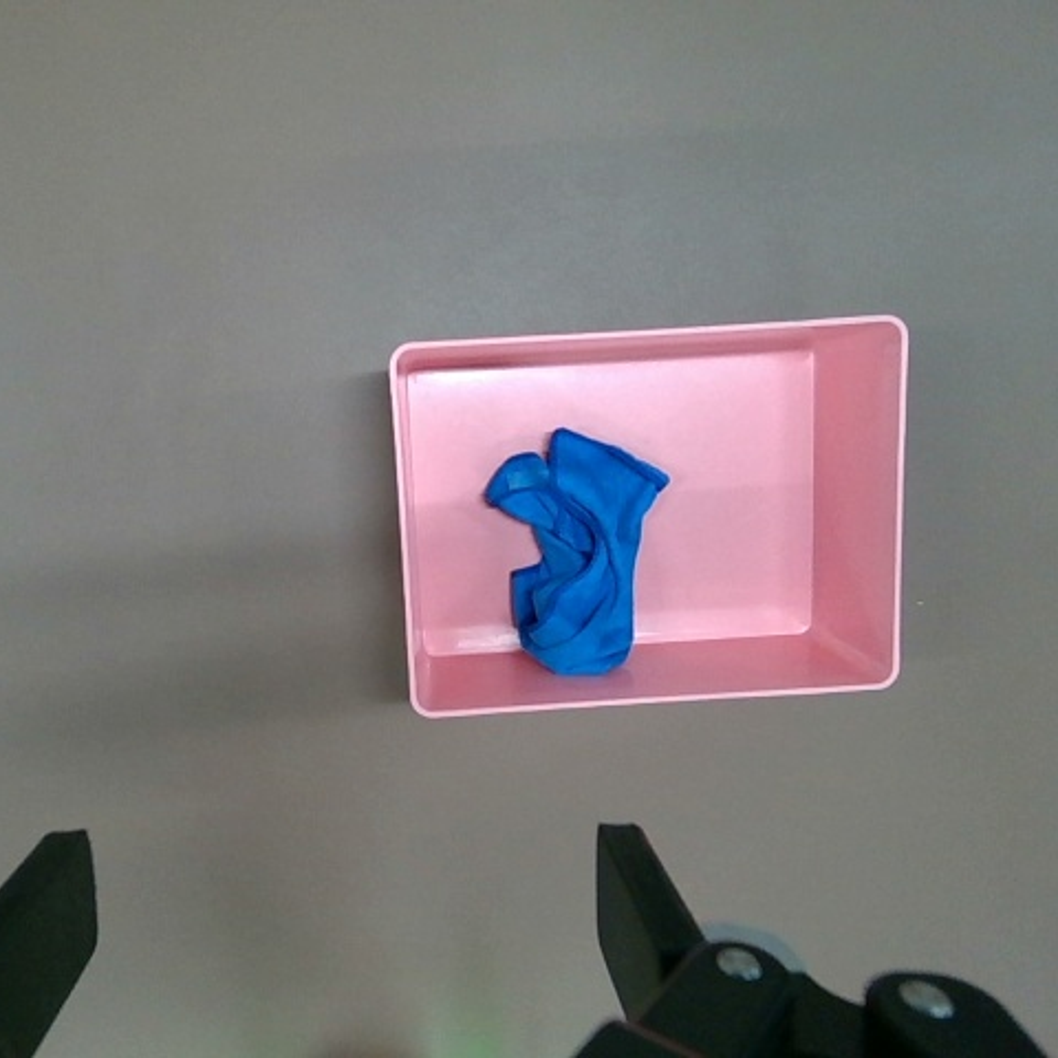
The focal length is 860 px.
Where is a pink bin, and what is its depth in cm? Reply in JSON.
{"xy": [772, 424], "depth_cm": 62.6}
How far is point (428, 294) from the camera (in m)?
0.611
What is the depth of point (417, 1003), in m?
0.696
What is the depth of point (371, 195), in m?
0.600
